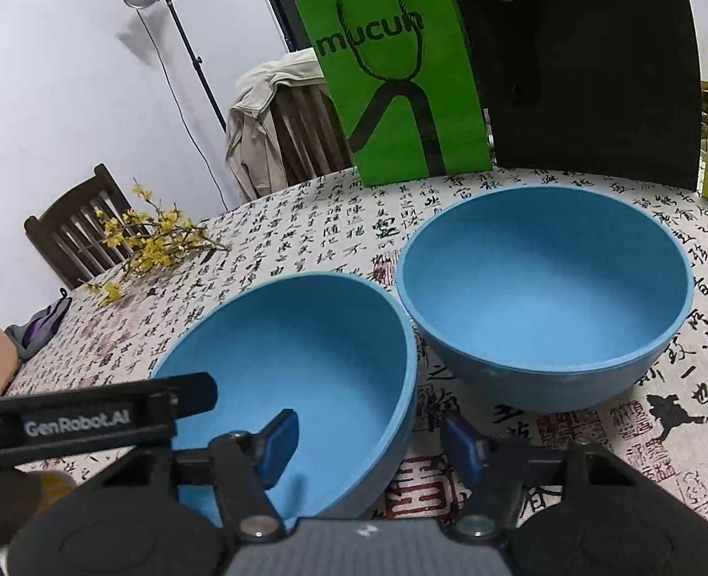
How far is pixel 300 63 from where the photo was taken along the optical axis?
39.25 inches

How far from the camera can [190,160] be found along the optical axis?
1664 millimetres

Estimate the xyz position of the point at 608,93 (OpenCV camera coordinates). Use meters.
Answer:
(0.262, -0.217, 0.282)

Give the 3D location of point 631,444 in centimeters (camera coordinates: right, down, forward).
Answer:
(14.1, 7.5, 13.5)

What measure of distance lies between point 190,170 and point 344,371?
5.791ft

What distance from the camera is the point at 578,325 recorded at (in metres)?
0.197

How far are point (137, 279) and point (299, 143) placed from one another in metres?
0.786

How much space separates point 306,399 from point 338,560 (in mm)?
181

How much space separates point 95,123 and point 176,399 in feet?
4.832

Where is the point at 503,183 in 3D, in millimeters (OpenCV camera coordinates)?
(169, -123, 389)

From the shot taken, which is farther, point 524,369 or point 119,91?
point 119,91

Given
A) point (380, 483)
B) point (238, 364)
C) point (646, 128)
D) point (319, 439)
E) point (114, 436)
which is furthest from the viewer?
point (646, 128)

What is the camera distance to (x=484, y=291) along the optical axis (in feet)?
0.757

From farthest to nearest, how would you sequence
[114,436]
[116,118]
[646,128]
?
1. [116,118]
2. [646,128]
3. [114,436]

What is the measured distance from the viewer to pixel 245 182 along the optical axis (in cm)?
120.8

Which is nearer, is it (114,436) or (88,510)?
(88,510)

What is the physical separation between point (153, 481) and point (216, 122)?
183.0cm

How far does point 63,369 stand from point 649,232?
68.5cm

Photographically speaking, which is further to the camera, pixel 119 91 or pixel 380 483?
pixel 119 91

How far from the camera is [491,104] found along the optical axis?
37.4 centimetres

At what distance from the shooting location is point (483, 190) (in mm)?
386

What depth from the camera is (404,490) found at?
165 mm

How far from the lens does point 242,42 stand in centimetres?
143.7
